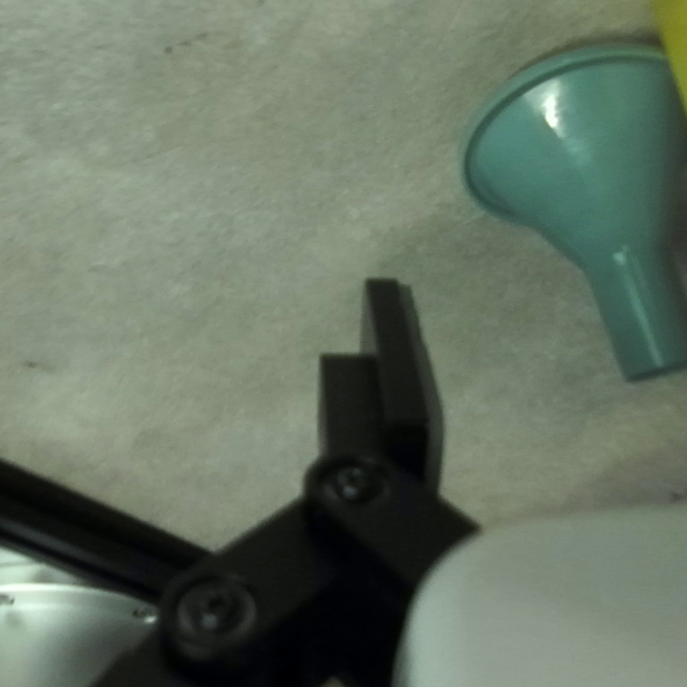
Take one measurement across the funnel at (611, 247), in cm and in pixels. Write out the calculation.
True span ≈ 6.9 cm
Edge pixels: (544, 61), (657, 374)
Apparent span = √((657 - 544)² + (374 - 61)²) = 333 px
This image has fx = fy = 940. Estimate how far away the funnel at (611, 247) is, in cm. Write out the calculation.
Distance from the camera = focal length × true span / apparent span = 940 × 6.9 / 333 = 19.5 cm
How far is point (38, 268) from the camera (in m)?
0.248
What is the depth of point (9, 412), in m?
0.295
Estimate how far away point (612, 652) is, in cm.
7.0
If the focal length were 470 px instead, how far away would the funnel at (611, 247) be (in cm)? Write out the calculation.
Distance from the camera = focal length × true span / apparent span = 470 × 6.9 / 333 = 9.7 cm
